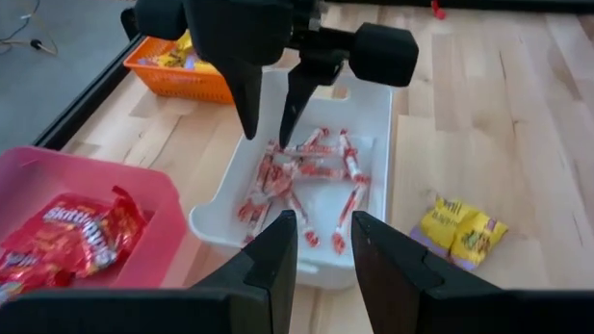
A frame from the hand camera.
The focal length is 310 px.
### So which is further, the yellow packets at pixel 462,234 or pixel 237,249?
The farther one is the yellow packets at pixel 462,234.

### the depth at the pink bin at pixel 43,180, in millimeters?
That's 324 mm.

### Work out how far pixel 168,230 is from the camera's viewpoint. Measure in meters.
It's roughly 0.270 m from the lens.

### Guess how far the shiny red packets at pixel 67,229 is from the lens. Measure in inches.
11.7 in from the camera.

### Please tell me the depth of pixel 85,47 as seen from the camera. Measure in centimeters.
Approximately 214.0 cm.

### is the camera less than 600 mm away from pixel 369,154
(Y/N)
Y

